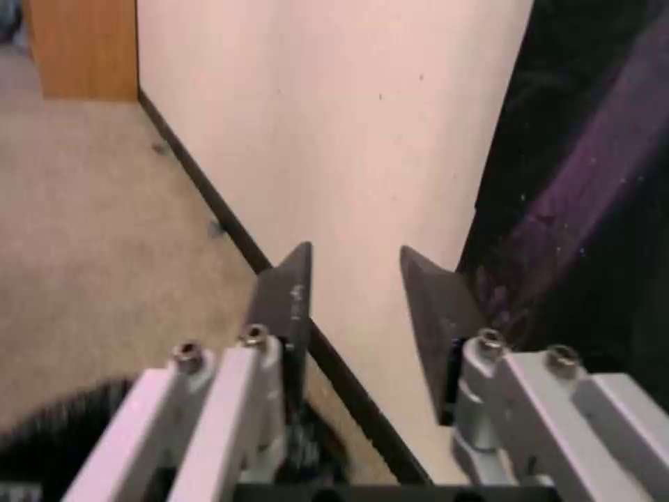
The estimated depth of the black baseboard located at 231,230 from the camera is 952 millimetres.
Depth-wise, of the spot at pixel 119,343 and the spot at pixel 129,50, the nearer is the spot at pixel 119,343.
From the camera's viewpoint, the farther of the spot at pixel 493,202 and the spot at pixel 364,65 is the spot at pixel 364,65.
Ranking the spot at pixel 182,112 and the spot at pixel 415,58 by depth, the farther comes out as the spot at pixel 182,112.
